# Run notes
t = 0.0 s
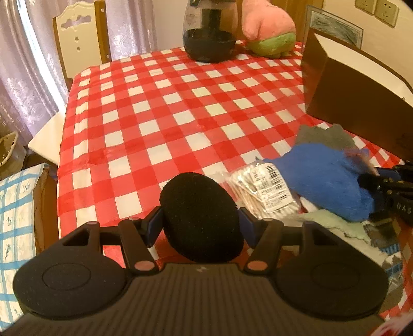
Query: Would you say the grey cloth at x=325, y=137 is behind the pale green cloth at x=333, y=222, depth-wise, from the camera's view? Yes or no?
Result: yes
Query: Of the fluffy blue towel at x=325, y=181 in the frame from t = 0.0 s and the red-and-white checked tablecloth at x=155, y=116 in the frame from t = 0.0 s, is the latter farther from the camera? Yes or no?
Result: yes
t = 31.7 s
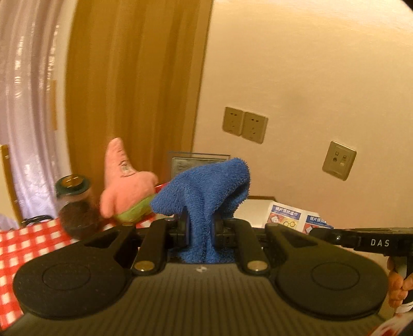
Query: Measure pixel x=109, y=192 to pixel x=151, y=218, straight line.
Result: Just about 0.164 m.
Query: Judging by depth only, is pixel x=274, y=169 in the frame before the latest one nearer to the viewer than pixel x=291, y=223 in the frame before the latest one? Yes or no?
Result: no
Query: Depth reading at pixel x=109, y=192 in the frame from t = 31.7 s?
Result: I'd estimate 0.477 m.
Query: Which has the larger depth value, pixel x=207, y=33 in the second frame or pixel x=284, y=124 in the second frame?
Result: Probably pixel x=207, y=33 in the second frame.
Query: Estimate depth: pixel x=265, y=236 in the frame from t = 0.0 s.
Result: Looks like 0.083 m.
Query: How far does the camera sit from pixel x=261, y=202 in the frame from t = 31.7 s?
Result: 0.561 m or so.
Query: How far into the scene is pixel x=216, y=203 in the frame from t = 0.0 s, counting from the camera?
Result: Roughly 0.149 m from the viewpoint.
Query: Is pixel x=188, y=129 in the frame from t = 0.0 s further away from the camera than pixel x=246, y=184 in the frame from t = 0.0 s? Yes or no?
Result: yes
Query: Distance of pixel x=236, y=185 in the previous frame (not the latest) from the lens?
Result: About 0.214 m.
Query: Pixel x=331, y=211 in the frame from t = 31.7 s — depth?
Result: 0.475 m.
